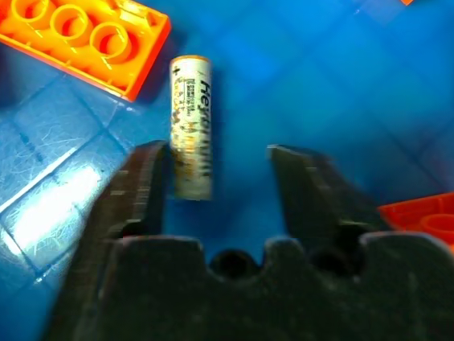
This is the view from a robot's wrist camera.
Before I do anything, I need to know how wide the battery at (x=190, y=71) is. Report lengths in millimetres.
14 millimetres
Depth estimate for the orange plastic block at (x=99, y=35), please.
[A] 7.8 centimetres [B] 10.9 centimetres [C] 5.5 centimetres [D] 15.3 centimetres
[B] 10.9 centimetres
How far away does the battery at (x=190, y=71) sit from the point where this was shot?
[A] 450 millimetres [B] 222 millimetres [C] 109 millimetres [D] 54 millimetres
[C] 109 millimetres
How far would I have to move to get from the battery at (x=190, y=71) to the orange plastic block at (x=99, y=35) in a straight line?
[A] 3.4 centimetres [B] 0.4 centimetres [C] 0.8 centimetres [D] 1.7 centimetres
[A] 3.4 centimetres
